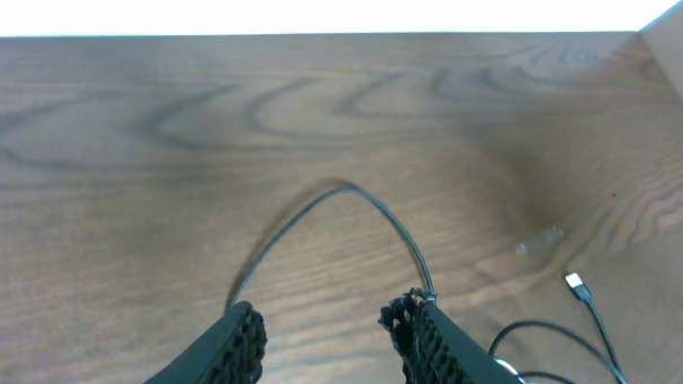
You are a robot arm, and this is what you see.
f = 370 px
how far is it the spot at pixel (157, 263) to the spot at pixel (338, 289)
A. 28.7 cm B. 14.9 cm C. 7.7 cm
B

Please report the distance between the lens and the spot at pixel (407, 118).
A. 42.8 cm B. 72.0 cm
A

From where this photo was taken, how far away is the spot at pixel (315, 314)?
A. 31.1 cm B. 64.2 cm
A

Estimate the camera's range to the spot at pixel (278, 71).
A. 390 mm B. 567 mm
A

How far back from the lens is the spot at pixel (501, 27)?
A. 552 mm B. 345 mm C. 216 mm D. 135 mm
A

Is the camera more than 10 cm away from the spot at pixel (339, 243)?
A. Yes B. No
A

